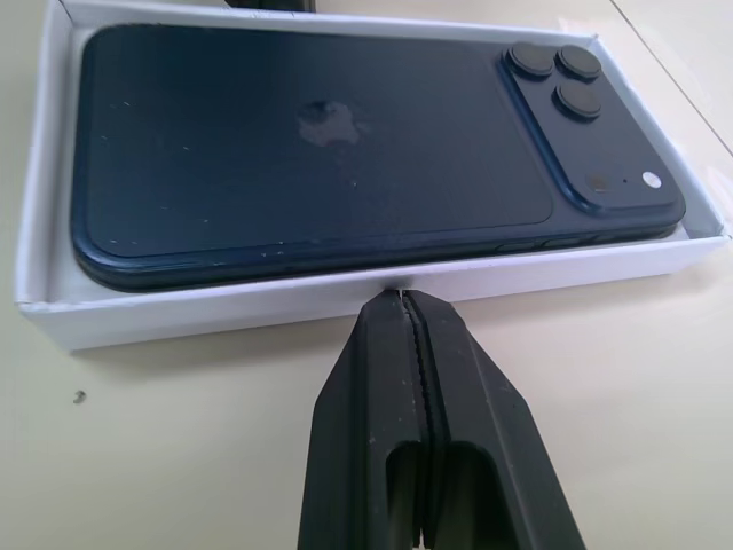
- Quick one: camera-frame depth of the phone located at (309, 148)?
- 10.8 cm
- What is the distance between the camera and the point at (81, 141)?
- 10.0 cm
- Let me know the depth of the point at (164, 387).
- 10.6 cm
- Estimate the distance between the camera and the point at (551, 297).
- 14.2 cm
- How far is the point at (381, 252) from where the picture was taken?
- 9.9 cm
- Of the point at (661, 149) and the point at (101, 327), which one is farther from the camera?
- the point at (661, 149)
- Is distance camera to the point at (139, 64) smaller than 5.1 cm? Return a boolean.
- false
